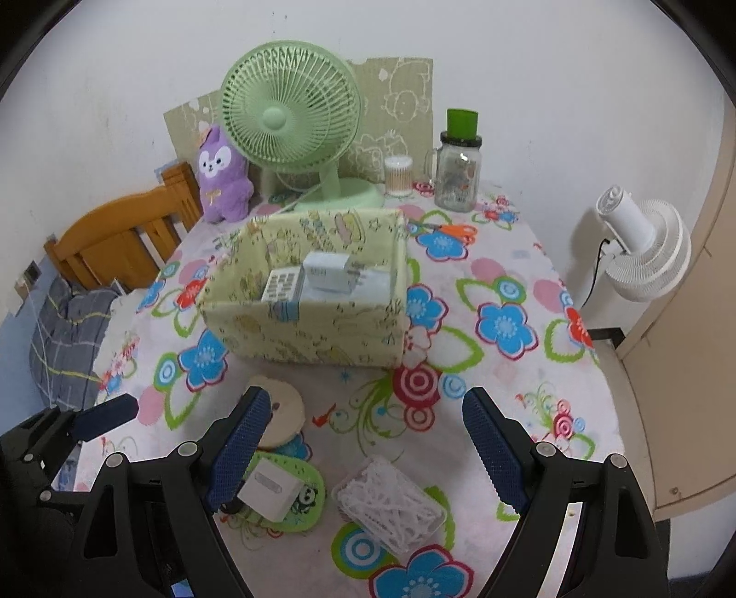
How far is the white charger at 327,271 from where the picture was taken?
About 0.328 m.
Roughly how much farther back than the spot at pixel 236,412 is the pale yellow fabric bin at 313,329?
My estimate is 0.149 m.
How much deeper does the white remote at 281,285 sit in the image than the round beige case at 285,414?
The white remote at 281,285 is farther by 0.089 m.
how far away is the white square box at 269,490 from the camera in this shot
0.187 m or so.
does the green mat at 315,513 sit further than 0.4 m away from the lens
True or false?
False
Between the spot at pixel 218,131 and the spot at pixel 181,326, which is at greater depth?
That's the spot at pixel 218,131.
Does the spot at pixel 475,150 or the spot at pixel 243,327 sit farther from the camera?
That would be the spot at pixel 475,150.
